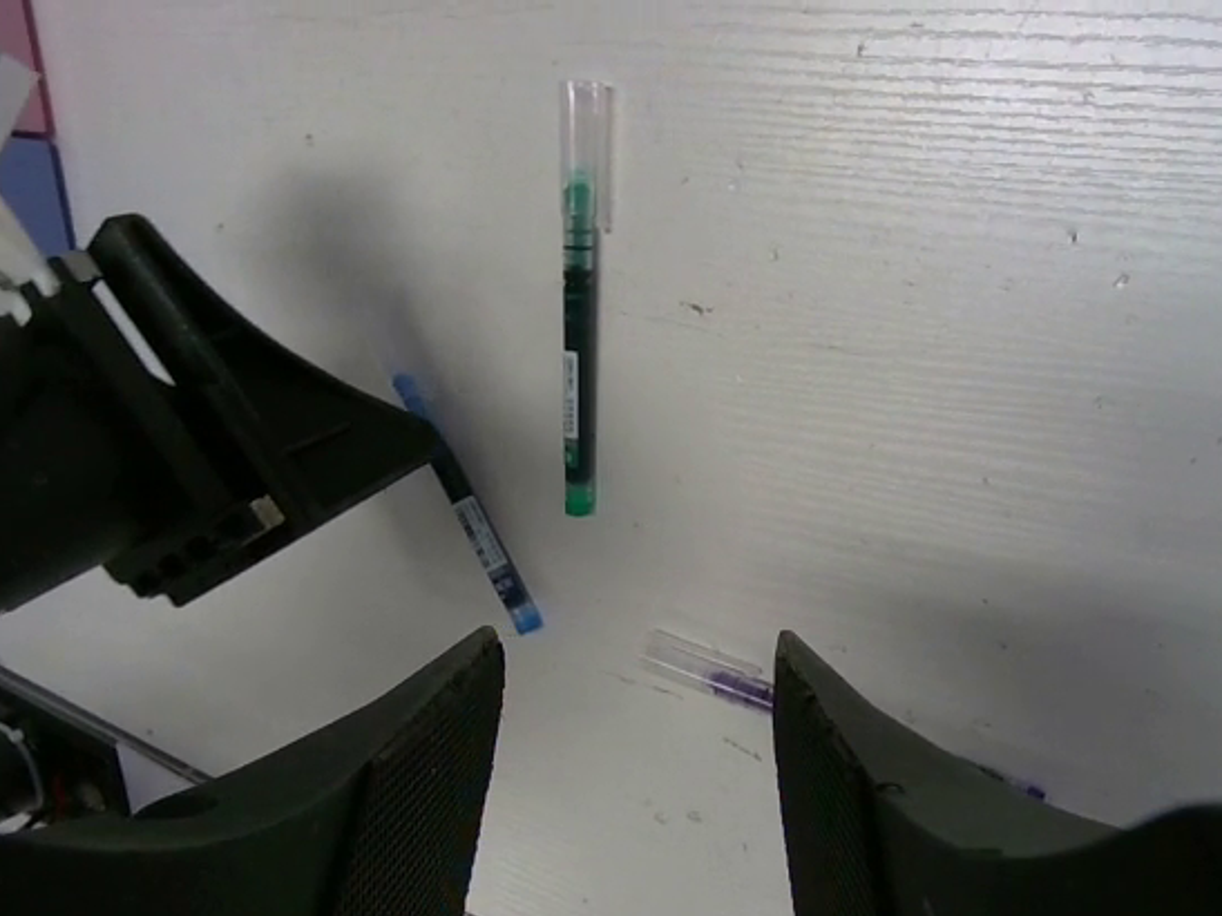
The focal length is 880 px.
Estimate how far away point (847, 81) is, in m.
0.238
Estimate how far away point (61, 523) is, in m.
0.223
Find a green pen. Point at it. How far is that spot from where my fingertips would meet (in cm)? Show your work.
Where the fingertips would meet: at (635, 647), depth ~ 14.9 cm
Green pen: at (586, 99), depth ~ 27.5 cm
Ahead = object depth - fingertip depth = 27.5 - 14.9 = 12.6 cm
Right of the fingertips ~ -2.1 cm
Down from the fingertips ~ -15.9 cm
Straight-line distance = sqrt(ahead**2 + right**2 + down**2) = sqrt(12.6**2 + (-2.1)**2 + (-15.9)**2) = 20.4 cm
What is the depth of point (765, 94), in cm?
25.0
